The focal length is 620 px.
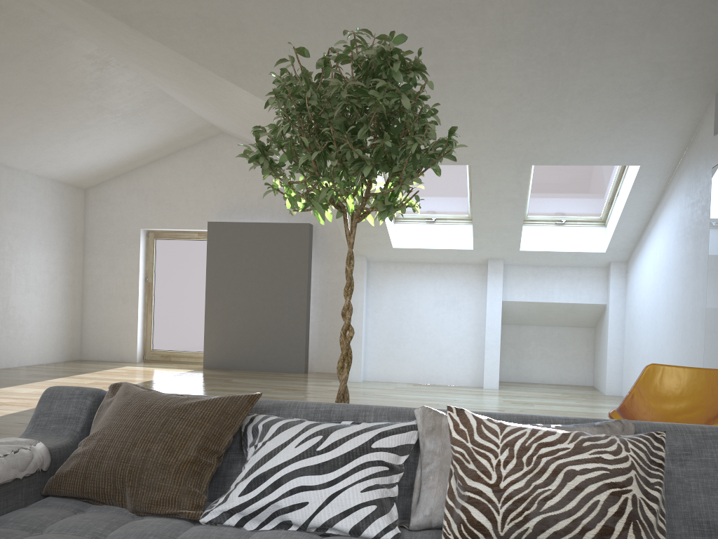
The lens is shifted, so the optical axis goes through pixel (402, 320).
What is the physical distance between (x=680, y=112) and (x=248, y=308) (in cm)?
644

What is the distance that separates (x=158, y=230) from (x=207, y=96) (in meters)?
3.92

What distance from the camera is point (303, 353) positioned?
930 cm

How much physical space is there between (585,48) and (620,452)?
163 inches

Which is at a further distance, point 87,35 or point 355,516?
point 87,35

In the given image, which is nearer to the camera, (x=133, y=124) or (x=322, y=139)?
(x=322, y=139)

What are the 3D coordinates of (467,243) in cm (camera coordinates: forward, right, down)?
(802, 84, -100)

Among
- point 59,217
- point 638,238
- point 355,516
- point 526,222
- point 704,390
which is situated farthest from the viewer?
point 59,217

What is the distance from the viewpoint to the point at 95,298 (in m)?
10.1

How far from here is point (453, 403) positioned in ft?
22.3

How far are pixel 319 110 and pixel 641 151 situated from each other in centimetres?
433

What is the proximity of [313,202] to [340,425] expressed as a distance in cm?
84

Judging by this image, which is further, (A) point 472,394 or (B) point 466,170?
(A) point 472,394

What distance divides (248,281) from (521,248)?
4.13m

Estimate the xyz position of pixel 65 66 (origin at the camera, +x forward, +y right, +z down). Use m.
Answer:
(6.78, -3.67, -2.78)

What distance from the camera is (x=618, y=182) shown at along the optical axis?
697 cm

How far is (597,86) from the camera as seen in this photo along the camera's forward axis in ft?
16.8

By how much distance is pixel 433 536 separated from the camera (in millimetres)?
1611

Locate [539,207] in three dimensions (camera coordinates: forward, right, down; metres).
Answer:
(7.65, 1.69, -1.40)

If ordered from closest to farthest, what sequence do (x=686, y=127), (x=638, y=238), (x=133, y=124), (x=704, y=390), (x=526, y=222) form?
(x=704, y=390), (x=686, y=127), (x=638, y=238), (x=526, y=222), (x=133, y=124)

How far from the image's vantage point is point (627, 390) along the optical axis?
7677mm

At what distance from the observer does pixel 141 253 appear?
10.0 meters

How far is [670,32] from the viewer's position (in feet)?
14.9
